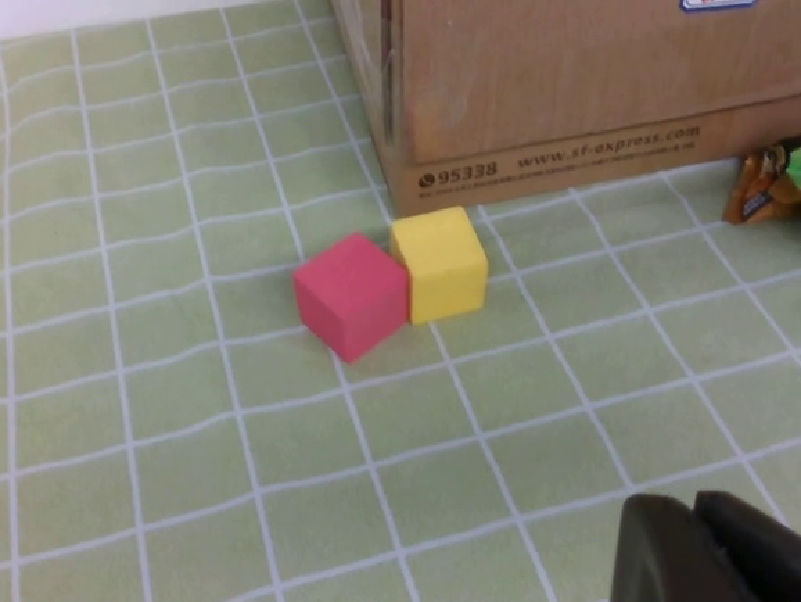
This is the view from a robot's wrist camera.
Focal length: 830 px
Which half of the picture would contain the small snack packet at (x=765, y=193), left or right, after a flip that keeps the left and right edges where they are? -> Right
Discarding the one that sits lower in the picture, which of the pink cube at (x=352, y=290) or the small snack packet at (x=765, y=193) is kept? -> The small snack packet
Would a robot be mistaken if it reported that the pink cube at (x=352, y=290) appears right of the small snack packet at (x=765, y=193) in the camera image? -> Yes
